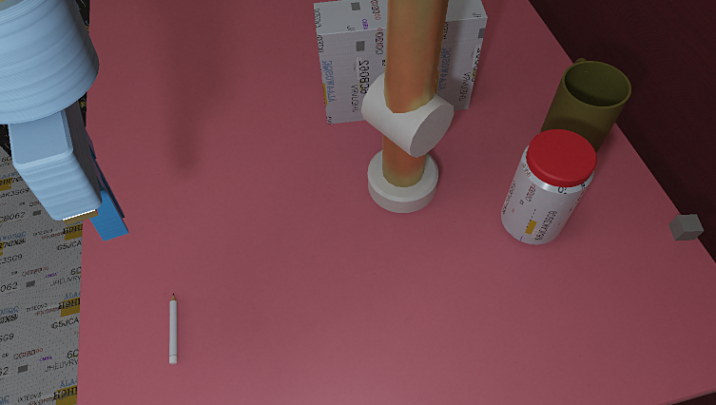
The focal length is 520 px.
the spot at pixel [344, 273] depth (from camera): 0.635 meters.
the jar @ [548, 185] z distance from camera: 0.548 meters.
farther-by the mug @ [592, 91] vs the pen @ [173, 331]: 0.115 meters.
